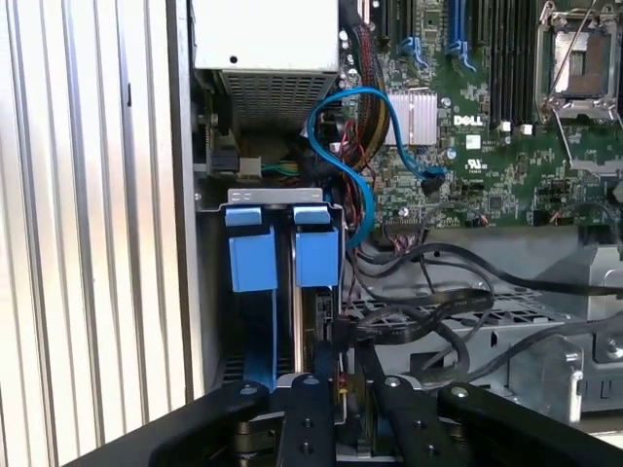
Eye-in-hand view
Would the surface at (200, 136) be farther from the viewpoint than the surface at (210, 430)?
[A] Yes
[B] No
A
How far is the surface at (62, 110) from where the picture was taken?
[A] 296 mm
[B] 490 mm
A
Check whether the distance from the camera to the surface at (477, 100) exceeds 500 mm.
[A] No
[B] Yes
A
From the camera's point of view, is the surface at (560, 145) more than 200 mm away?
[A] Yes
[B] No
A
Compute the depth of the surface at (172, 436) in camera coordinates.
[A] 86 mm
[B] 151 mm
A
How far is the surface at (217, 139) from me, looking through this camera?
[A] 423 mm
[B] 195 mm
B
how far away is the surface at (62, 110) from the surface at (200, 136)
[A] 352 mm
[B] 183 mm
B
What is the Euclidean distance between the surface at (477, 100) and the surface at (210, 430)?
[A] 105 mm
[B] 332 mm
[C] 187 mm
B
